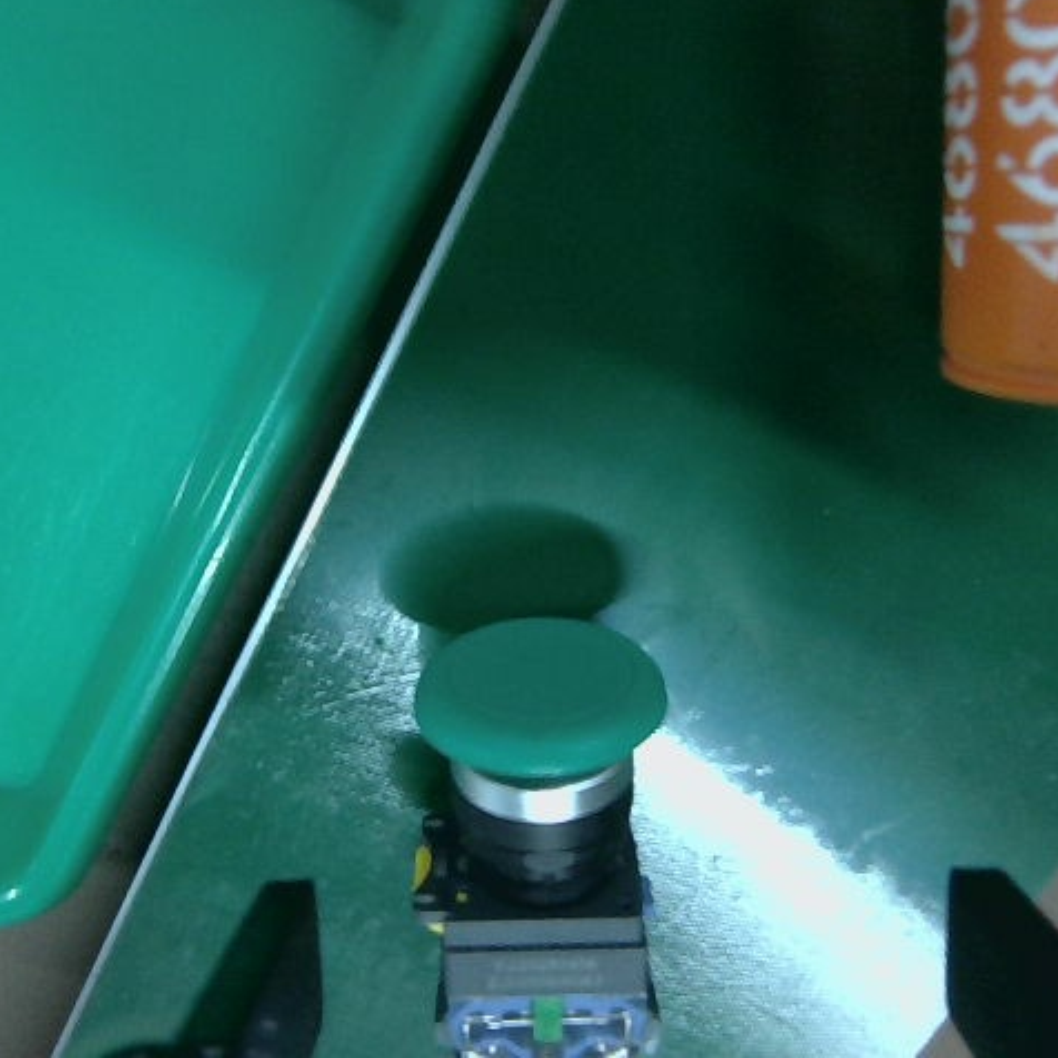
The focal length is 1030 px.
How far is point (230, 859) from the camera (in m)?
0.184
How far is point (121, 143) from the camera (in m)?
0.207
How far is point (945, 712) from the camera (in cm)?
18.2
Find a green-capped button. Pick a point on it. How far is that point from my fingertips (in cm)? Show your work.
Where the fingertips would meet: at (624, 896), depth ≈ 16.0 cm
Green-capped button: at (536, 696), depth ≈ 15.1 cm
Forward = object depth - fingertip depth = 15.1 - 16.0 = -0.9 cm
Right of the fingertips ≈ -1.4 cm
Down from the fingertips ≈ -3.2 cm
Total distance = √(forward² + right² + down²) = √((-0.9)² + (-1.4)² + (-3.2)²) = 3.6 cm
